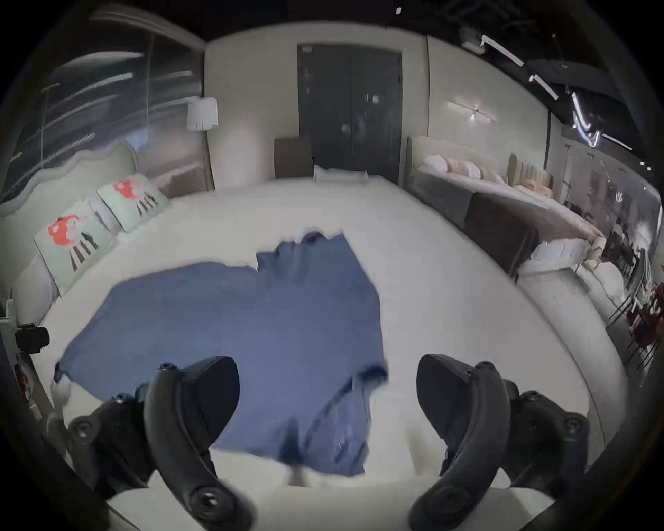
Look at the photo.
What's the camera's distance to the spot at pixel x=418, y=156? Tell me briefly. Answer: The camera sees the spot at pixel x=418, y=156 at a depth of 231.5cm.
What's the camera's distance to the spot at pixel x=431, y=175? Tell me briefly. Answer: The camera sees the spot at pixel x=431, y=175 at a depth of 202.5cm.
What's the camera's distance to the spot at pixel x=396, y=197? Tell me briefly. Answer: The camera sees the spot at pixel x=396, y=197 at a depth of 80.0cm.
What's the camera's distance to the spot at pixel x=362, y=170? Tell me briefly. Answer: The camera sees the spot at pixel x=362, y=170 at a depth of 265.7cm.
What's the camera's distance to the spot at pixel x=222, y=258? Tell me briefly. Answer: The camera sees the spot at pixel x=222, y=258 at a depth of 40.8cm.
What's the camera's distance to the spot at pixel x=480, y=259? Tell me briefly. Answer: The camera sees the spot at pixel x=480, y=259 at a depth of 40.2cm.
